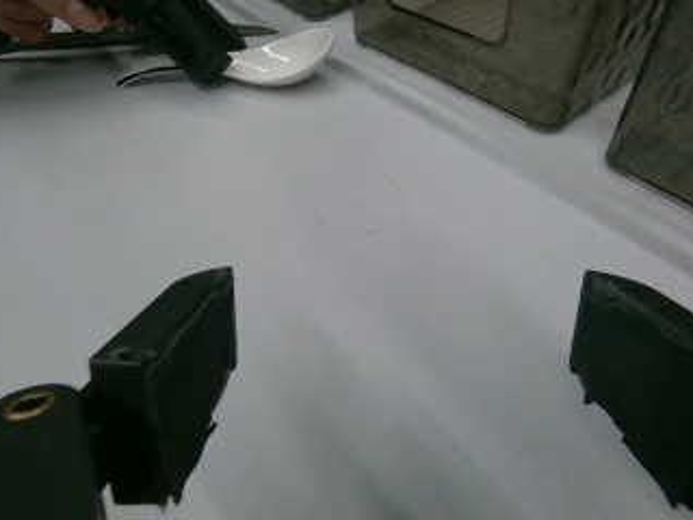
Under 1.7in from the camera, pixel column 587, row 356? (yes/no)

no

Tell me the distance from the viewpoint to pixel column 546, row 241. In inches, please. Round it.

7in

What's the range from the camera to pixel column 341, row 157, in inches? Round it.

9in

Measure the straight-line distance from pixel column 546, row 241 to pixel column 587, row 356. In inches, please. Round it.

4in

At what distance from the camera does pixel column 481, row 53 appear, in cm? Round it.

22cm

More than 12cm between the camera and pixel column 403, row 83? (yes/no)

yes

